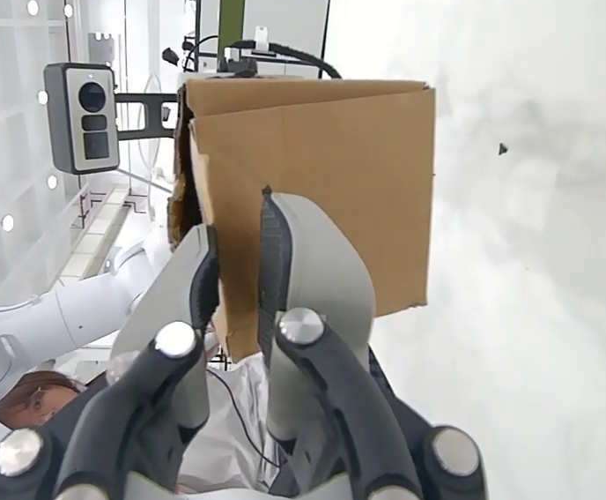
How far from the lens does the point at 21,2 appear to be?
500.5 centimetres

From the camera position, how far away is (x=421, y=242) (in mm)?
172

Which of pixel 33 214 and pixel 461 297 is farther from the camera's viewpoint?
pixel 33 214

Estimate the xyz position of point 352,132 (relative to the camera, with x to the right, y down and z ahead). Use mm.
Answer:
(17, -41, 146)

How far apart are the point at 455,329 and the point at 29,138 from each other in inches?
263.32

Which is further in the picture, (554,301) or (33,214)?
(33,214)

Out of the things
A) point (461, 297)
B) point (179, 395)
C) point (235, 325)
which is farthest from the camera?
point (461, 297)

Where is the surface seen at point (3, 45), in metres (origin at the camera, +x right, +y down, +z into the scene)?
(-3.833, -2.619, 4.792)

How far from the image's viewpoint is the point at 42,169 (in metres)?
5.814

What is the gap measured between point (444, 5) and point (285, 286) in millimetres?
326

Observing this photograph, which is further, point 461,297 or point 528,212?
point 461,297

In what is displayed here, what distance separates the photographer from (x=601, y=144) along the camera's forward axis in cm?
20.3

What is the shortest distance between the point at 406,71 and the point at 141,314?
0.375 meters

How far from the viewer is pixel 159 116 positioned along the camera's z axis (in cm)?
30.0

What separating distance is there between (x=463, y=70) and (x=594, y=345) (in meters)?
0.205

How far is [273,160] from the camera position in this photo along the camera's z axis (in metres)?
0.137

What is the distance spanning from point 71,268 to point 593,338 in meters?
6.921

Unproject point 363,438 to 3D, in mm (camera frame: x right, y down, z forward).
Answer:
(10, 30, 70)

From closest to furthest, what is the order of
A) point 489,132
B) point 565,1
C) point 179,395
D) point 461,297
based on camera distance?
point 179,395
point 565,1
point 489,132
point 461,297

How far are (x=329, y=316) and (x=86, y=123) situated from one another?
219mm

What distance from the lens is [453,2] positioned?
0.316m

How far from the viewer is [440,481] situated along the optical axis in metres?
0.069

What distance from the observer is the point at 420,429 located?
0.256 ft
